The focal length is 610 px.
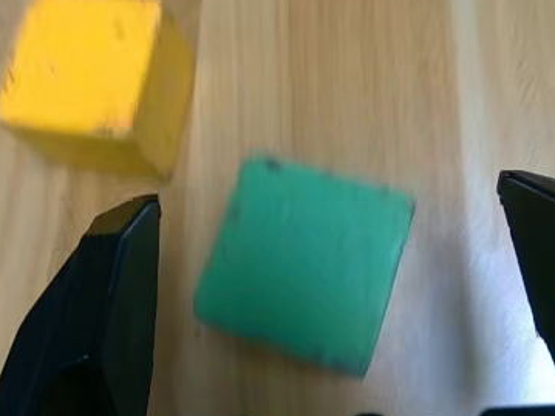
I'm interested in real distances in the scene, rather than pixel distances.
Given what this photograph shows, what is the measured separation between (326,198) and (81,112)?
0.219ft

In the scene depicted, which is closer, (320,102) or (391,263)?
(391,263)

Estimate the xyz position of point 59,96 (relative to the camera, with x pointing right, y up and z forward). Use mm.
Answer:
(-57, 29, 156)

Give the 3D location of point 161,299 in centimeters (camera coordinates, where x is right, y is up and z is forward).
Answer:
(-3.4, -2.6, 17.8)

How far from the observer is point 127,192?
187 millimetres

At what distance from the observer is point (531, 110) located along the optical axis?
181mm

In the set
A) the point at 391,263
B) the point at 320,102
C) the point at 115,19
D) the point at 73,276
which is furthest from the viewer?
the point at 320,102

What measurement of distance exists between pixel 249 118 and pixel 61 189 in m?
0.064

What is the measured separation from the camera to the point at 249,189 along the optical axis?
0.145 m

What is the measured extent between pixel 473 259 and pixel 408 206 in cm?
4.4

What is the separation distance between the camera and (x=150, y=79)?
0.521 feet

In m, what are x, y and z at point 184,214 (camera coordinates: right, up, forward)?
(-0.028, -0.002, 0.184)

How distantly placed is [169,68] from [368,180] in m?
0.066

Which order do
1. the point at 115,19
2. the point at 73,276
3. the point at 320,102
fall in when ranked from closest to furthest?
the point at 73,276, the point at 115,19, the point at 320,102

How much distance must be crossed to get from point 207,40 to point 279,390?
0.366 feet

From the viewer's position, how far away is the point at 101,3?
16.1 centimetres

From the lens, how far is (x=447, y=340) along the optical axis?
168 millimetres

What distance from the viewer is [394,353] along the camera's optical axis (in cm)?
16.8

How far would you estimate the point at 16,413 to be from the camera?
0.070 m

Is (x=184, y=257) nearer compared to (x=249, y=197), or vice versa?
(x=249, y=197)

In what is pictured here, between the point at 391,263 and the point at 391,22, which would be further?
the point at 391,22

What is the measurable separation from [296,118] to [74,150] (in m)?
0.067

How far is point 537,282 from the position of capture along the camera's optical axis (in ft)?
0.364
